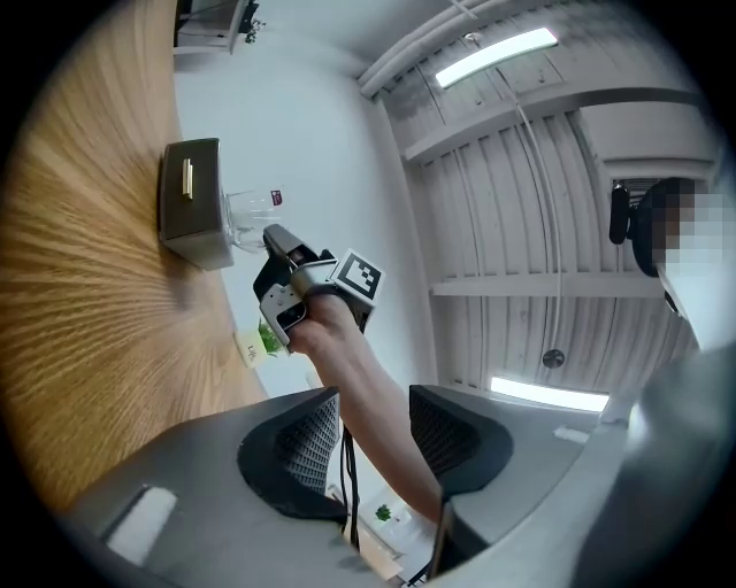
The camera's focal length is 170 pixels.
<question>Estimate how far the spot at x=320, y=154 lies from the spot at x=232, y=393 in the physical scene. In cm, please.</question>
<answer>approximately 181.3 cm</answer>
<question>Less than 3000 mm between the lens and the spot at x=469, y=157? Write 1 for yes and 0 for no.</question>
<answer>1</answer>
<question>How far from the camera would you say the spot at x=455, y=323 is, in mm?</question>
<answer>approximately 2254 mm</answer>
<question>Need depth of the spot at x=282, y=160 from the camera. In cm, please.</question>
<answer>approximately 109.0 cm</answer>
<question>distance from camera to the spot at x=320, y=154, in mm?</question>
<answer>approximately 1287 mm</answer>
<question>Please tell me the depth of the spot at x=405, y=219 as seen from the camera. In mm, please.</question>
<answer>approximately 1949 mm</answer>
